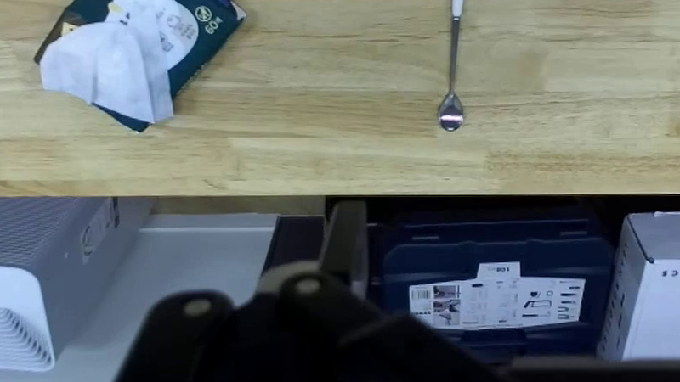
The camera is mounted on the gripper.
[request] The spot at pixel x=637, y=364 or the white box seen at x=677, y=306, which one's closer?
A: the white box seen at x=677, y=306 B: the spot at pixel x=637, y=364
[reply] B: the spot at pixel x=637, y=364
[request] The spot at pixel x=267, y=300 or the green packet seen at x=167, y=9, which one's closer?
A: the spot at pixel x=267, y=300 B: the green packet seen at x=167, y=9
[reply] A: the spot at pixel x=267, y=300
[request] Compute the depth of the spot at pixel x=220, y=46 in camera coordinates.
A: 16.8 cm B: 56.8 cm C: 30.9 cm
[reply] B: 56.8 cm
[request] The spot at pixel x=160, y=55 — depth?
A: 116.5 cm B: 27.5 cm C: 56.6 cm
[reply] C: 56.6 cm
[request] How far away does the spot at pixel x=586, y=96 sit from the point where this was shot?
A: 58.1 cm B: 105.1 cm
[reply] A: 58.1 cm
